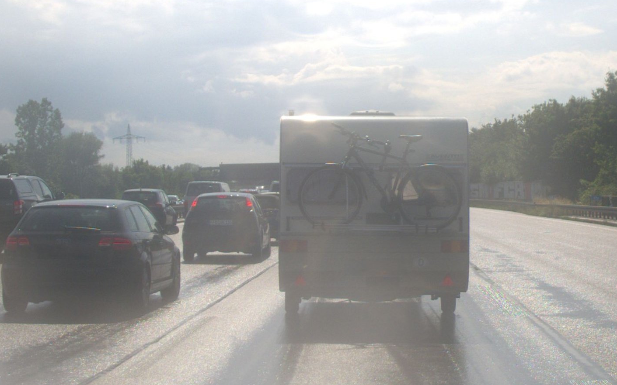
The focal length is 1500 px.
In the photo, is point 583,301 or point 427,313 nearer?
point 427,313

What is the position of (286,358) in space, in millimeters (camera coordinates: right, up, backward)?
(-200, -1470, -13335)

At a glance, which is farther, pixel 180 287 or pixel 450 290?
pixel 180 287

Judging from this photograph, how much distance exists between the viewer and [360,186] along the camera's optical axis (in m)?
16.4

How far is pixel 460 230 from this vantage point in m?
16.4

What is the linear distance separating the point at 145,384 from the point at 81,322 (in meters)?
5.56

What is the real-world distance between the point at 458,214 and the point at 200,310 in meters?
3.82

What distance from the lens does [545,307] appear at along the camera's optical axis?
1933cm

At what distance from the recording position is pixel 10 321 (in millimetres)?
17370

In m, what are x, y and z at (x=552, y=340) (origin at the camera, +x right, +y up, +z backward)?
(2.48, -1.49, -15.17)

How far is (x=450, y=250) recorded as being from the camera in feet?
53.8

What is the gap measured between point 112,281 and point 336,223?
2848 mm

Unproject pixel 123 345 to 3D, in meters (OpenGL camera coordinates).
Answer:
(-1.74, -1.43, -14.03)

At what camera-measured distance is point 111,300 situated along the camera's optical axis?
17.7 meters

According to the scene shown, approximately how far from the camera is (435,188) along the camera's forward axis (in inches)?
783

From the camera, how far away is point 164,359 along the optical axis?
1328cm

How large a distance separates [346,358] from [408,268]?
3.39 meters

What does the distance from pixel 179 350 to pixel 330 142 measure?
3610 millimetres

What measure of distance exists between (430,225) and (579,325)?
213 centimetres

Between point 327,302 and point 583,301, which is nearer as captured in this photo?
point 327,302

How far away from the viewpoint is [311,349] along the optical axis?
653 inches
